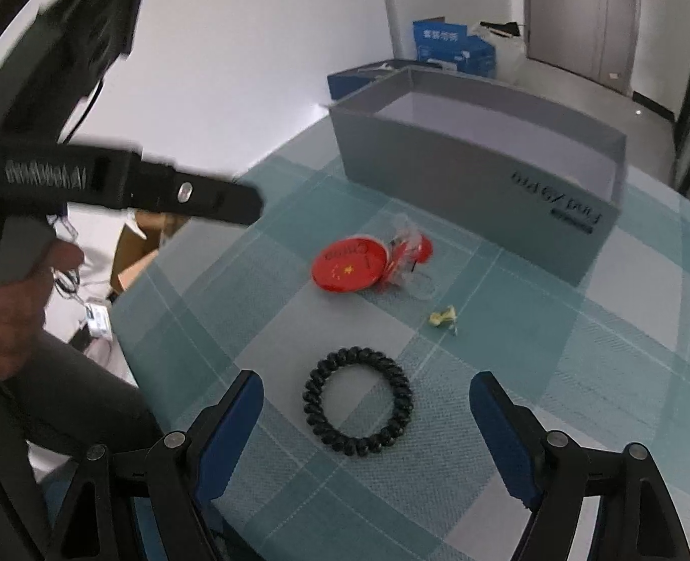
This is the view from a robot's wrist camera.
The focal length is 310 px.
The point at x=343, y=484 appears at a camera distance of 0.116 meters.
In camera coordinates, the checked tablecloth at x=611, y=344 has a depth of 0.116 meters.
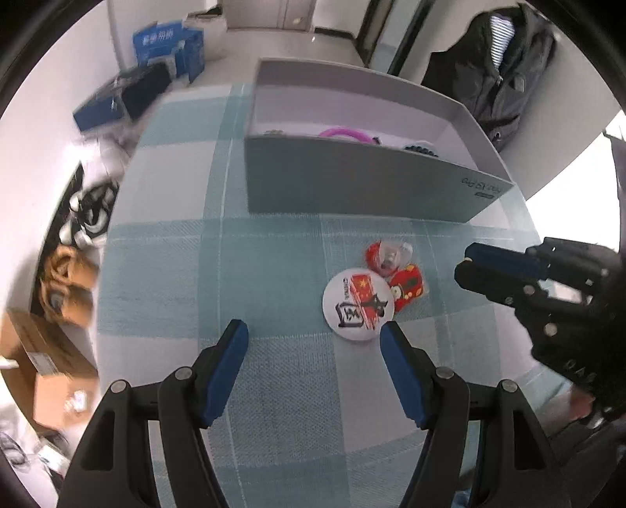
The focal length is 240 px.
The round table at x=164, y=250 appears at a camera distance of 0.125 meters.
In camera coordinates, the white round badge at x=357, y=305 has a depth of 0.131 meters.
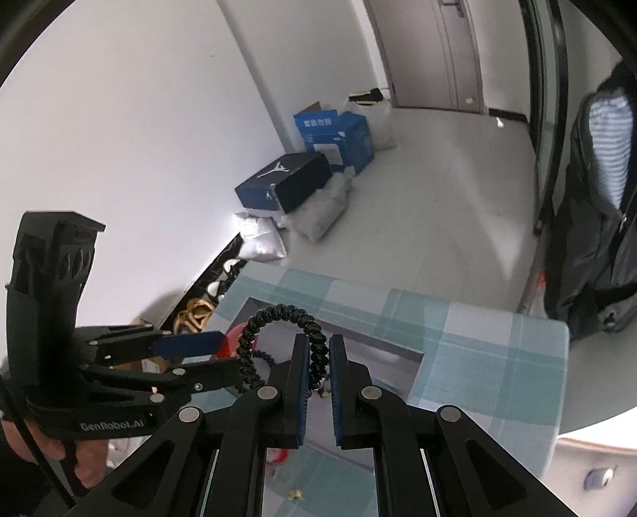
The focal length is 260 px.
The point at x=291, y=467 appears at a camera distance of 0.181 meters.
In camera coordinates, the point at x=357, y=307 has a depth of 0.280 meters.
